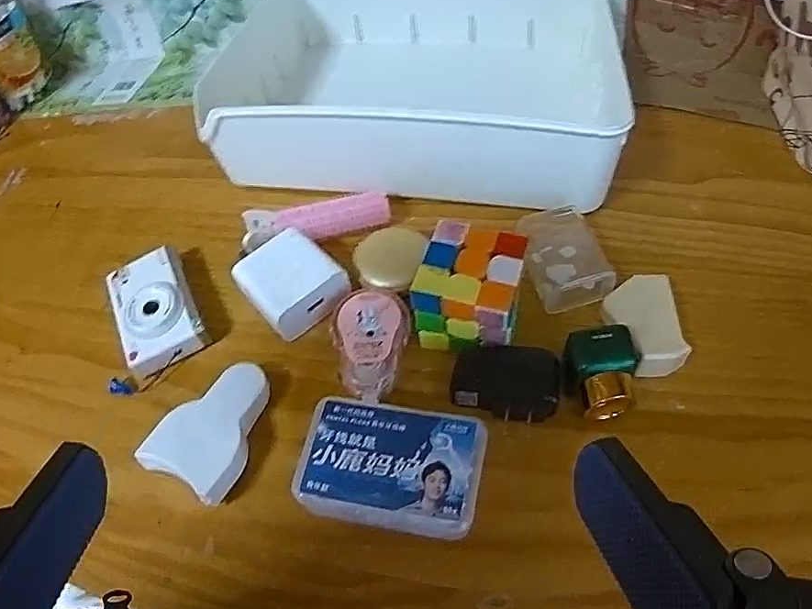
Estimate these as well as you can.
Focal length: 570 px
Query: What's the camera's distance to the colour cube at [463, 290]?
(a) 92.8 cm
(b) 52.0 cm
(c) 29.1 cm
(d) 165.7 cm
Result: c
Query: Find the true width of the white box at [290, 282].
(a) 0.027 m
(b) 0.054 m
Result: b
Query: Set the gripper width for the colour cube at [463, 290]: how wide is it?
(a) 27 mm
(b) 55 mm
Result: b
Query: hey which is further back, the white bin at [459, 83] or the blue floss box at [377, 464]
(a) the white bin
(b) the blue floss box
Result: a
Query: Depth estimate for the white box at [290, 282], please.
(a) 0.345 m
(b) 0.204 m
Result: a
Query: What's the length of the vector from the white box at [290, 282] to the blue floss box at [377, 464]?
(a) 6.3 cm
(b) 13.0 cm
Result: b
